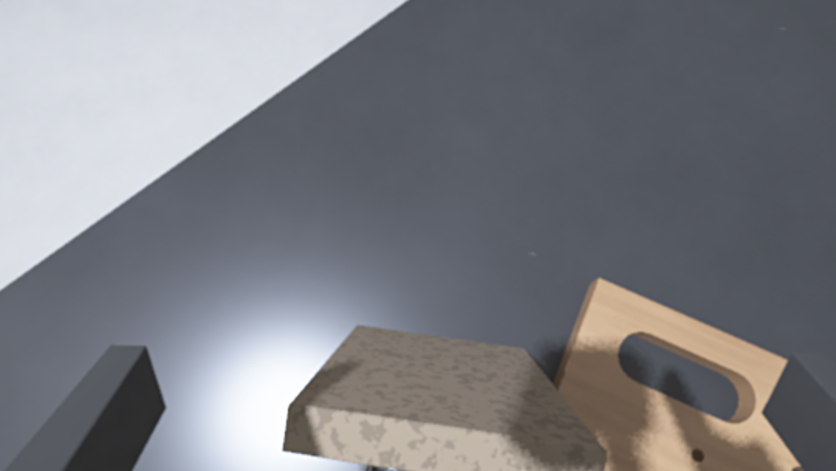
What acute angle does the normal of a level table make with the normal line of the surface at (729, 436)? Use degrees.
0
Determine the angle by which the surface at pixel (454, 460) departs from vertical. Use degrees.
72
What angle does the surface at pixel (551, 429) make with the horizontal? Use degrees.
72
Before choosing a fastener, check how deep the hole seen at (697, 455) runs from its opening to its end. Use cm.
1.0
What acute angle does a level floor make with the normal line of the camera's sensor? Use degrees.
72
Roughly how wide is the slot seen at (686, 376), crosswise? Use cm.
2.3
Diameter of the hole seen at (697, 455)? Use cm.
0.6
